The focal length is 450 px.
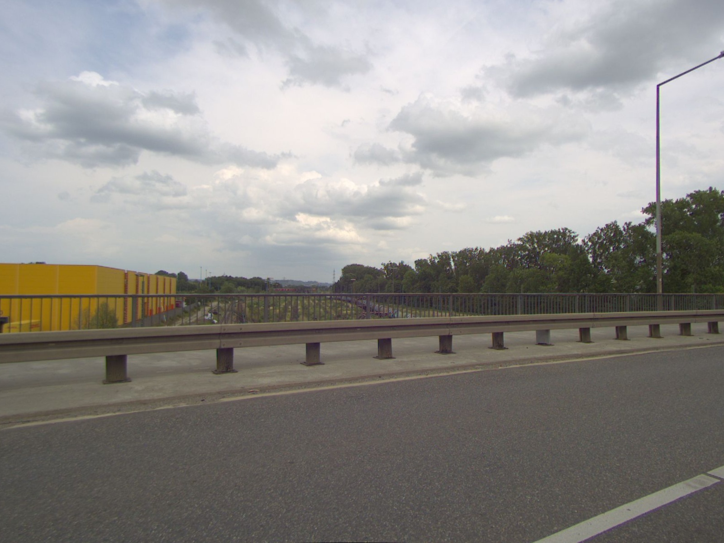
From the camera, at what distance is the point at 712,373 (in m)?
6.97

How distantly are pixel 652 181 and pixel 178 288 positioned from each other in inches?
656

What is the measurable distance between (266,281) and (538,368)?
203 ft

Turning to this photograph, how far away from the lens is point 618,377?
6.45m

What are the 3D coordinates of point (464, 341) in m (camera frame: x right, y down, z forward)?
(2.05, 1.35, 8.94)

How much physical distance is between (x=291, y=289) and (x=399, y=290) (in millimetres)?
2822

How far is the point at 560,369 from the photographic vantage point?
697cm

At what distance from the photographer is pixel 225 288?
28.6ft

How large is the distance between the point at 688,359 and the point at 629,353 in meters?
0.89

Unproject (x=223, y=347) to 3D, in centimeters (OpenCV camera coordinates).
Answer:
(-188, 100, 600)

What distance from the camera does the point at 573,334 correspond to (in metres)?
10.5

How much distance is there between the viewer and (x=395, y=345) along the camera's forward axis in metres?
8.36

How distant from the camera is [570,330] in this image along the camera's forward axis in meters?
11.4

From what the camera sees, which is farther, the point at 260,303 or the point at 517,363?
the point at 260,303

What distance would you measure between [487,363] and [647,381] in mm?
2187

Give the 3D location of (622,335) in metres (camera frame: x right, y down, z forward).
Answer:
(6.01, 1.43, 10.40)

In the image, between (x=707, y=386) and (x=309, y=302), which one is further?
(x=309, y=302)

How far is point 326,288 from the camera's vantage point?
992cm

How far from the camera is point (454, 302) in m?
11.8

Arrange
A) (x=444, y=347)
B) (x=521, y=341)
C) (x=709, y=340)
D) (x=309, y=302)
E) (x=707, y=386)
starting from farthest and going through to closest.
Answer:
1. (x=709, y=340)
2. (x=309, y=302)
3. (x=521, y=341)
4. (x=444, y=347)
5. (x=707, y=386)

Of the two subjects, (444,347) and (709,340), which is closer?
(444,347)

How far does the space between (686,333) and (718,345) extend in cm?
117

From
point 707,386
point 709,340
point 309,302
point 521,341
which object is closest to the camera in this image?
point 707,386
